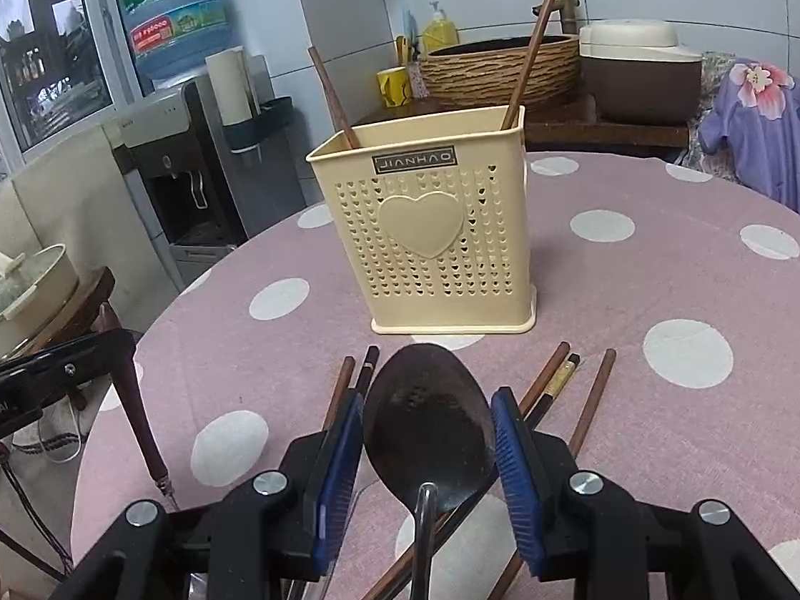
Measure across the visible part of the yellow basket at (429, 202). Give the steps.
True size ≈ 13.1 cm
Edges: (337, 229), (526, 218)
Size in pixels = √((526 - 337)² + (229 - 218)²) = 189 px
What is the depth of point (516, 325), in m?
0.33
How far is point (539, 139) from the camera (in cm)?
78.8
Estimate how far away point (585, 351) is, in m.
0.30
